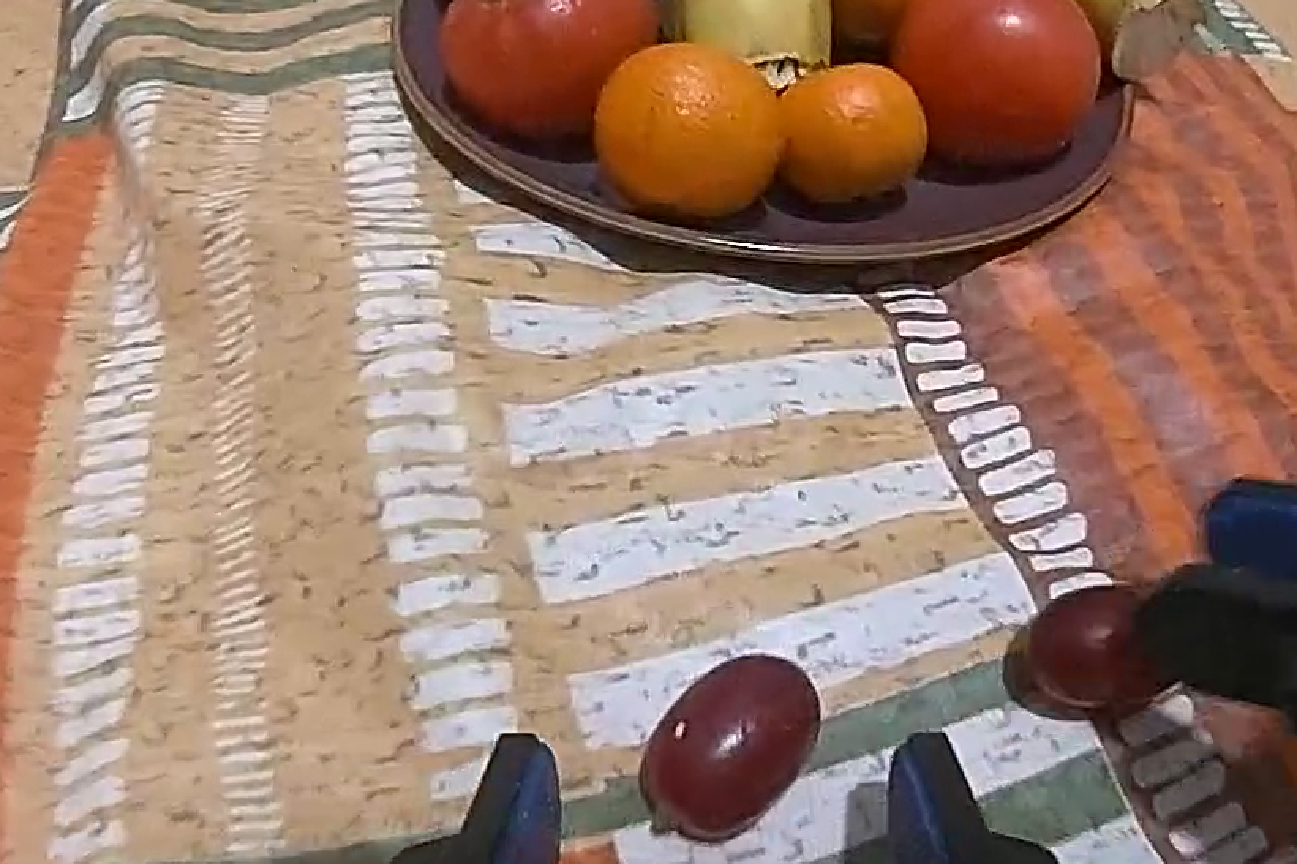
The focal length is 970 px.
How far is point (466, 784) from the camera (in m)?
0.132
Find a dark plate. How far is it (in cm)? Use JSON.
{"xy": [950, 210], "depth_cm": 20.6}
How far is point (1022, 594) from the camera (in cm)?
15.6
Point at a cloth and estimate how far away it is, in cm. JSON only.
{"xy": [46, 488], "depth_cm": 14.8}
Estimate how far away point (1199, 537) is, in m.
0.166
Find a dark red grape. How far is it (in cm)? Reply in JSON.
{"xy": [730, 746], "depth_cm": 12.7}
